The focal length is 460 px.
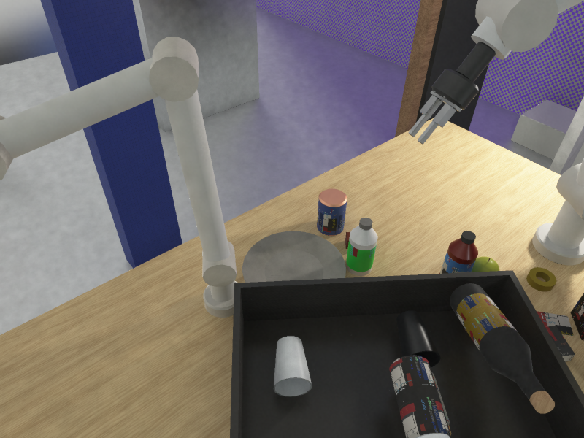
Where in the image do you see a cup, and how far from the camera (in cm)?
(291, 368), 86.1 cm

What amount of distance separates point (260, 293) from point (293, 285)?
72mm

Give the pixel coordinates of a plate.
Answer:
(293,258)

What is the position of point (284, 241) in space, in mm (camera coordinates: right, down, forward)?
(-20, 58, 1201)

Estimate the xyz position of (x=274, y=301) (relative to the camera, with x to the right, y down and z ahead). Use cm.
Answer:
(-3.8, 17.6, 98.3)

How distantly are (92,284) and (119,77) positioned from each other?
1.832 meters

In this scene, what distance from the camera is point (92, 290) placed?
1.085m

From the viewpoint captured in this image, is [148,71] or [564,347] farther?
[564,347]

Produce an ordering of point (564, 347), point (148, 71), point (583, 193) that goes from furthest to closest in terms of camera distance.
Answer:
point (583, 193) → point (564, 347) → point (148, 71)

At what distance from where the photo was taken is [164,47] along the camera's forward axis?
660 millimetres

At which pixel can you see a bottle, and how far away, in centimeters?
(498,342), 79.8 centimeters

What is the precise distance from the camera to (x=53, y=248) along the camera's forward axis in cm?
242.0

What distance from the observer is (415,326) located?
938mm

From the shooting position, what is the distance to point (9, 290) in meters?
2.206

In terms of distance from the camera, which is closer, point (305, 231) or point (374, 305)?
point (374, 305)

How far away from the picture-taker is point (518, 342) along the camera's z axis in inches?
31.17

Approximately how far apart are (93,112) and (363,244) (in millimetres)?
644

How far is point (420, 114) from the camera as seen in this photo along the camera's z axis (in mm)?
2527

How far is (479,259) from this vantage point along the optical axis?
1.103m

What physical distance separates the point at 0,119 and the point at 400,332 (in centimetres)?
80.2
